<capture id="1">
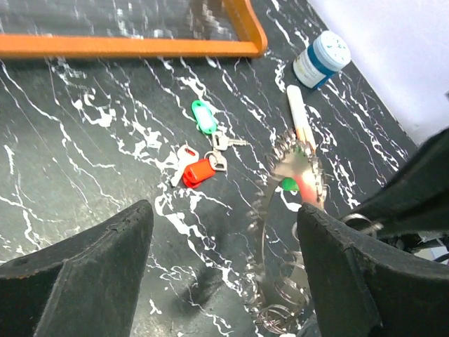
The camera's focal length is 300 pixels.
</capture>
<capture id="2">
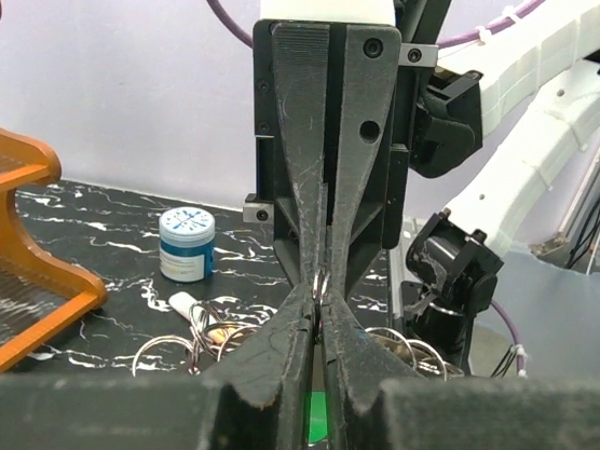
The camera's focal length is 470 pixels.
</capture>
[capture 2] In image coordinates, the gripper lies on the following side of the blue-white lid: right.
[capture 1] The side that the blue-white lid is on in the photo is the right.
